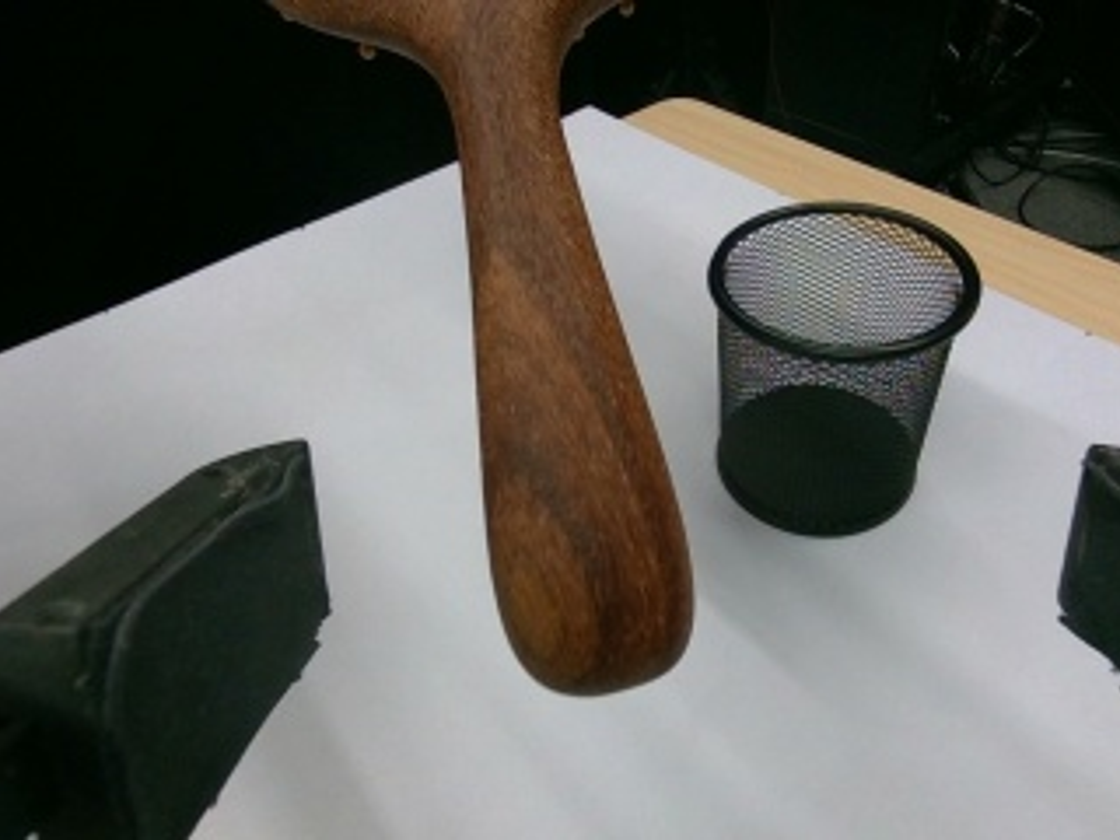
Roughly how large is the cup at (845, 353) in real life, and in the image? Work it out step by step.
Physical size: about 12.6 cm
Endpoints: (845, 204), (845, 533)
Size in pixels = 533 - 204 = 329 px
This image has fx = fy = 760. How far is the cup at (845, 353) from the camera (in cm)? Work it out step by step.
Distance from the camera = focal length * physical size / size in pixels = 760 * 12.6 / 329 = 29.1 cm
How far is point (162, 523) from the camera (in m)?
0.067
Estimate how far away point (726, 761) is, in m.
0.242
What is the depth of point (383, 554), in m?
0.311
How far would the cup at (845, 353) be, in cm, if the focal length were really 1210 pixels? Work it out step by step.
Distance from the camera = focal length * physical size / size in pixels = 1210 * 12.6 / 329 = 46.3 cm
